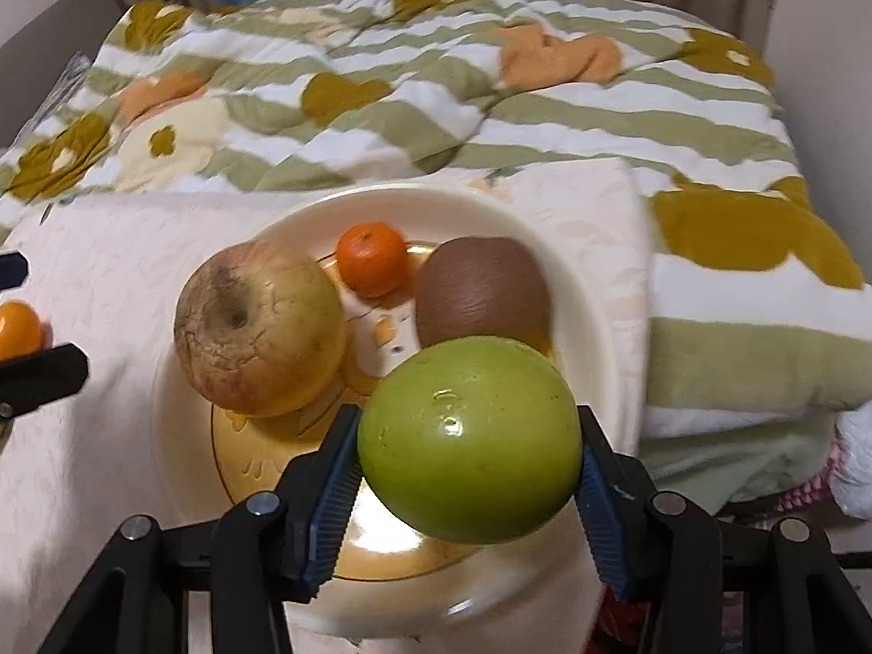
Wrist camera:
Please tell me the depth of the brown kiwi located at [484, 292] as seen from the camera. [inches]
About 6.6 inches.

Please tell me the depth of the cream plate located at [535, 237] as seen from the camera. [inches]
About 7.5 inches.

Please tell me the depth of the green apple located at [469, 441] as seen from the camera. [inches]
About 3.5 inches.

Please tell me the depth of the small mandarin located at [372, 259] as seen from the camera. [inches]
About 7.8 inches.

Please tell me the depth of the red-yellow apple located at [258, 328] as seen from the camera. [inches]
About 5.8 inches.

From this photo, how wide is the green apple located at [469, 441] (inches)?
2.0 inches, roughly.

